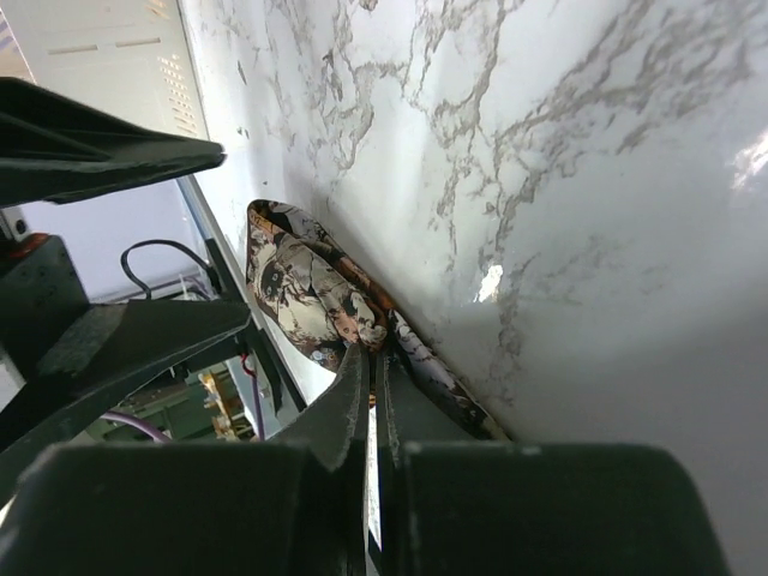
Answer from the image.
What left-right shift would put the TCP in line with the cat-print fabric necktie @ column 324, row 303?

16 mm to the left

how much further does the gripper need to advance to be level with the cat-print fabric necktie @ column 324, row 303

10 mm

